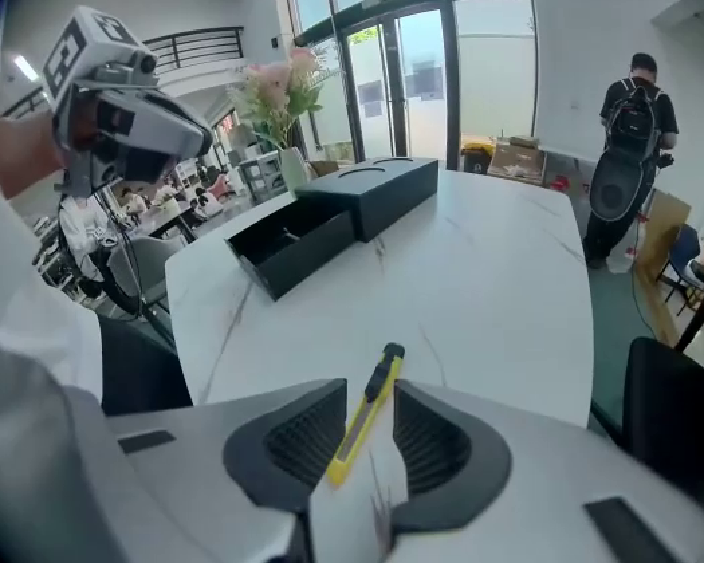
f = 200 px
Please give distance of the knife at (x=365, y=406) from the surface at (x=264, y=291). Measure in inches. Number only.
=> 7.0
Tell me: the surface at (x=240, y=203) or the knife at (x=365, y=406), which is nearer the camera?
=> knife at (x=365, y=406)
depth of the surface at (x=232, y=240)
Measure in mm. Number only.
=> 277
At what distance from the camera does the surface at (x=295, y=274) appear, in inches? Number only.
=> 9.0
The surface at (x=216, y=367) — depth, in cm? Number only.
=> 17.3
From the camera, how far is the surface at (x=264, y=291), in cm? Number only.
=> 24.0
